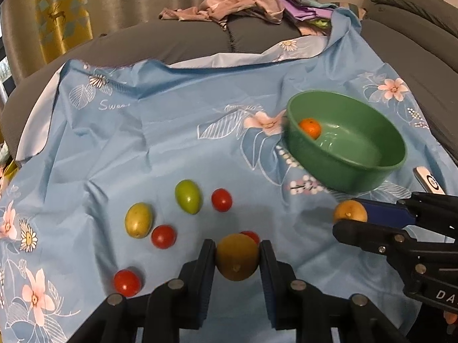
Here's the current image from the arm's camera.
Operator: To help a person at the camera spot the yellow-green fruit at (138, 219), should I tell them it's right or left of the brownish-yellow round fruit at (236, 257)?
Robot: left
Operator: Someone says the green fruit at (188, 196) is farther from the camera than the brownish-yellow round fruit at (236, 257). Are they right?
Robot: yes
Operator: Which arrow key, left or right, moves a cursor on this image from the brownish-yellow round fruit at (236, 257) toward the yellow-green fruit at (138, 219)?
Robot: left
Operator: Does the brownish-yellow round fruit at (236, 257) fail to be farther from the camera than the green fruit at (188, 196)?
Robot: yes
